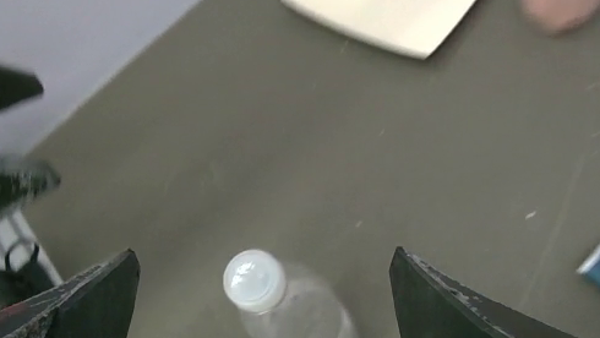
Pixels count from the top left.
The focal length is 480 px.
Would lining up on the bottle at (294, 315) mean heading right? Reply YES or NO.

YES.

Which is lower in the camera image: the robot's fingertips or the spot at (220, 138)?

The robot's fingertips.

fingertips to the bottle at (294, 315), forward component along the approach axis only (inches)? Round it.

2

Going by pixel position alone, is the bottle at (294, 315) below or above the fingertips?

Below.

